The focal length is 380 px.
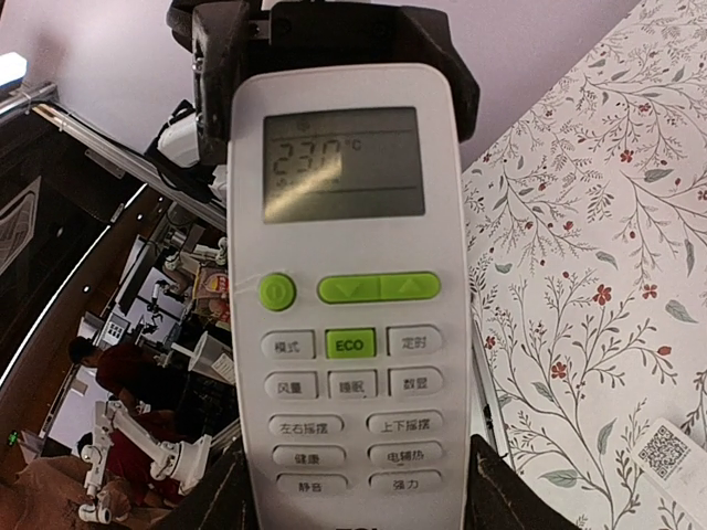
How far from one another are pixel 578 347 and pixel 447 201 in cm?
27.5

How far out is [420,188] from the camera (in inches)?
3.23

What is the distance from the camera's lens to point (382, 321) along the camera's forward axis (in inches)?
3.18

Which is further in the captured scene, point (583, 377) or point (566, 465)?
point (583, 377)

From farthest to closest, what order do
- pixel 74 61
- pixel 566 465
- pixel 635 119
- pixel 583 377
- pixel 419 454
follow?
pixel 74 61 > pixel 635 119 > pixel 583 377 > pixel 566 465 > pixel 419 454

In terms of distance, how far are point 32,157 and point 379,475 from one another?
12.348 feet

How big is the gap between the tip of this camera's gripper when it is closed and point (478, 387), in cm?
29.2

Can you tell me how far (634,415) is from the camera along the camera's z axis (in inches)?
8.13

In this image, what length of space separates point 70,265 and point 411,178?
511.4cm

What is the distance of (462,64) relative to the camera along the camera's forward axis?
0.301 ft

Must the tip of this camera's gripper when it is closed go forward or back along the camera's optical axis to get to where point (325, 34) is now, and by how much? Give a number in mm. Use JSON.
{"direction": "forward", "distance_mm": 40}

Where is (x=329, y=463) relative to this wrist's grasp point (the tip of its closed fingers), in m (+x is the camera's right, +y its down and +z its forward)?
(-0.007, -0.006, -0.014)

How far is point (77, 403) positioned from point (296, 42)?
3427 millimetres

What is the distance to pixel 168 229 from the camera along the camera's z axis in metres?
0.843

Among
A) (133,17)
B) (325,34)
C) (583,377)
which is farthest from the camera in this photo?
(133,17)

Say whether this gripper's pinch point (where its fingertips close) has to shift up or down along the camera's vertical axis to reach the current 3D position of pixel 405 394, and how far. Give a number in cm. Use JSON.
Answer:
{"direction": "up", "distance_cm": 2.3}

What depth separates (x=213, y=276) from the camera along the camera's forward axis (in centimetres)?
73.6

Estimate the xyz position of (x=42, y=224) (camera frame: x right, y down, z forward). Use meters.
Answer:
(-3.323, -0.412, 3.047)

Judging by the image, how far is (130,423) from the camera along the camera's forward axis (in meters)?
0.758

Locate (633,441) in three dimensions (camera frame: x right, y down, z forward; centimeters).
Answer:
(19.8, 12.6, 19.7)

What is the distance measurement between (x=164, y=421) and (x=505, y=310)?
2.426m

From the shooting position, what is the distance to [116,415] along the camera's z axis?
29.17 inches

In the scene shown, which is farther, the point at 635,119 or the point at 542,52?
the point at 542,52

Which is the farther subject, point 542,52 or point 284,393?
point 542,52

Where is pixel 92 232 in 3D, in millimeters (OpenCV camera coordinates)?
(-3413, -403, 4081)

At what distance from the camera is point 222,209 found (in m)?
0.677

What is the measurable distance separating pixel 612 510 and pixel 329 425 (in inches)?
9.80
